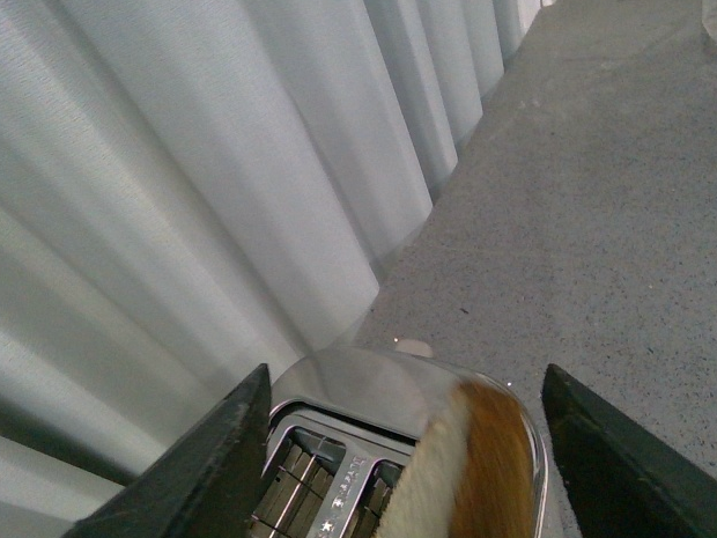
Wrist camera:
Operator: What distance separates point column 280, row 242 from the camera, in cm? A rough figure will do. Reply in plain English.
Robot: From the viewpoint of this photo, point column 280, row 242 is 44 centimetres away.
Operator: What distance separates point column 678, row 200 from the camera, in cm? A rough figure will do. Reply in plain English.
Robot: From the viewpoint of this photo, point column 678, row 200 is 47 centimetres away.
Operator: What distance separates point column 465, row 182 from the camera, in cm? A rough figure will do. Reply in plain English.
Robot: From the viewpoint of this photo, point column 465, row 182 is 63 centimetres away.
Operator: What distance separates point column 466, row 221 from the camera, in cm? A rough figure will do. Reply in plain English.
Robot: From the viewpoint of this photo, point column 466, row 221 is 58 centimetres away.
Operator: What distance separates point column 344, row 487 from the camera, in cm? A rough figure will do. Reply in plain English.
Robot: From the viewpoint of this photo, point column 344, row 487 is 21 centimetres away.
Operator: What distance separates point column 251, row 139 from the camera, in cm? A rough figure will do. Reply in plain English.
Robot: From the viewpoint of this photo, point column 251, row 139 is 37 centimetres away.
